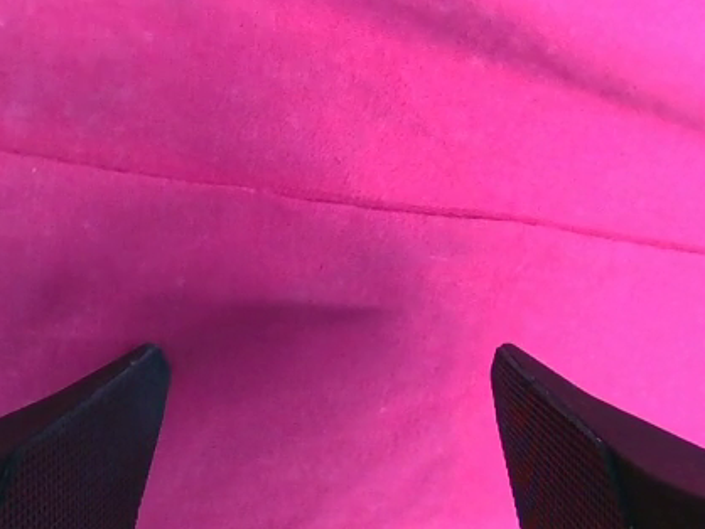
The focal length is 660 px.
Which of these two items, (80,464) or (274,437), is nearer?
(80,464)

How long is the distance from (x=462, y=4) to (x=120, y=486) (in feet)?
0.410

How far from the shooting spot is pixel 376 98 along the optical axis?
5.99 inches

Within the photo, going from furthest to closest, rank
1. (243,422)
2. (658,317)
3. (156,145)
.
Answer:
(658,317)
(243,422)
(156,145)

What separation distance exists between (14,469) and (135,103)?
0.254 feet

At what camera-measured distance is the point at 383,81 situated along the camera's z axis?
0.152m

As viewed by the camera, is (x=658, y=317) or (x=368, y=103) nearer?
(x=368, y=103)

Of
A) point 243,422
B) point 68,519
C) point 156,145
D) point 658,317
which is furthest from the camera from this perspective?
point 658,317

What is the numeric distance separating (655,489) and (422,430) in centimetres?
11.3

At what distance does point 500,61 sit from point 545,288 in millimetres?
64

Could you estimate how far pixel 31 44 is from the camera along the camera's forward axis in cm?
12.5

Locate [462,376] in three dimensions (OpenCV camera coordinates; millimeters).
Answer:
(30, 31, 182)

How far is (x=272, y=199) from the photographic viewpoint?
14.9 centimetres

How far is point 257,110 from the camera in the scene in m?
0.142

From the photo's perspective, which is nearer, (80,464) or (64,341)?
(80,464)

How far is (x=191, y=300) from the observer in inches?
5.82

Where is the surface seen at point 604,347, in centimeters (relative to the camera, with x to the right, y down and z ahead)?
(7.6, 2.5, 19.9)

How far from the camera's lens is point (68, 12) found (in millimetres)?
126

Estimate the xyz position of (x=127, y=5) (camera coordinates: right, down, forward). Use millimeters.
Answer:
(-44, -51, 130)

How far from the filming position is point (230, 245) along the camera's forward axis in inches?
5.80

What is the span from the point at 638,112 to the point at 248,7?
10.8 centimetres

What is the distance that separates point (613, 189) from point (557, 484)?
106 millimetres

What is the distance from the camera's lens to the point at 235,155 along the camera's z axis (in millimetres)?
143
